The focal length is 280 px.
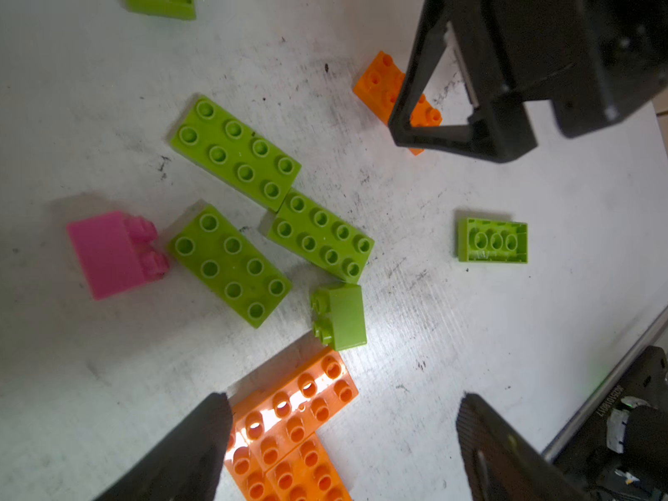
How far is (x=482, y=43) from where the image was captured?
0.102 metres

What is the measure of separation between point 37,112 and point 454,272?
0.258m

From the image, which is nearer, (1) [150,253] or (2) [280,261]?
(1) [150,253]

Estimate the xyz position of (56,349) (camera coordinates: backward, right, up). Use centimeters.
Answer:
(-13.8, -13.2, -4.4)

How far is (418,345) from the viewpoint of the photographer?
0.202m

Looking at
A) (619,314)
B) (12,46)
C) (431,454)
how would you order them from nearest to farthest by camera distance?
(12,46), (431,454), (619,314)

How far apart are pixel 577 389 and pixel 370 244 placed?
10.11 inches

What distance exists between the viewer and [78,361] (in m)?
0.141

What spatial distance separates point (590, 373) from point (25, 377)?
16.46 inches

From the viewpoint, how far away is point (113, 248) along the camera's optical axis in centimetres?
12.0

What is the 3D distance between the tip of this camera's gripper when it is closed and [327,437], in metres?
0.104

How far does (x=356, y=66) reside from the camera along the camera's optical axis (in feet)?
0.627

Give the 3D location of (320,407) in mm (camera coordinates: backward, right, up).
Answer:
(-156, -7, -82)

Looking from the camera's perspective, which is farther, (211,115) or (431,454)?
(431,454)

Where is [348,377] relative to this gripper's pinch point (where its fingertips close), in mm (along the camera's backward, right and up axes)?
(-70, 5, -20)

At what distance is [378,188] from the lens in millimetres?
195

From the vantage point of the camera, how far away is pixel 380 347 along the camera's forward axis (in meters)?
0.192

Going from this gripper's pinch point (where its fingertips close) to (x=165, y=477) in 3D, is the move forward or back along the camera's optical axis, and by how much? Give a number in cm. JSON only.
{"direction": "back", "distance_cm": 3.1}

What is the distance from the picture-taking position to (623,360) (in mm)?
281

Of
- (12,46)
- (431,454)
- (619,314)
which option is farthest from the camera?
(619,314)

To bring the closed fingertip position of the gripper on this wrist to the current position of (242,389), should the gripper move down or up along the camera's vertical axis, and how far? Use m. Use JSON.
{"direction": "down", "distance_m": 0.025}

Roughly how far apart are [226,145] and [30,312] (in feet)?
0.384

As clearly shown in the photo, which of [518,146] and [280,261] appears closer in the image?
[518,146]

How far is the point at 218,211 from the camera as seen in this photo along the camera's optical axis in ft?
0.514

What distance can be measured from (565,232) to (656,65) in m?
0.219

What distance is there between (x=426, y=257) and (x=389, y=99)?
0.107 metres

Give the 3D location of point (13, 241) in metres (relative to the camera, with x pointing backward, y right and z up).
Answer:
(-0.134, -0.147, 0.004)
